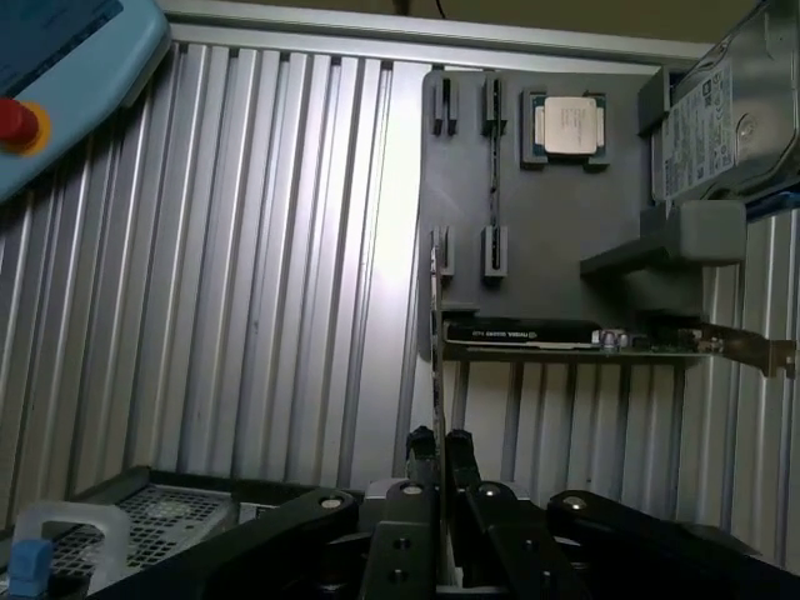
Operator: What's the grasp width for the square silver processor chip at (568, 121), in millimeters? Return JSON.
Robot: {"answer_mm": 48}
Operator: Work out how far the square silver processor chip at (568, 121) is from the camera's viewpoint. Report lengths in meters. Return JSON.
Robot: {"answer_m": 0.349}
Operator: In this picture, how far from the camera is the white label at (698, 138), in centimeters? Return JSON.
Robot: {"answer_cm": 29.5}
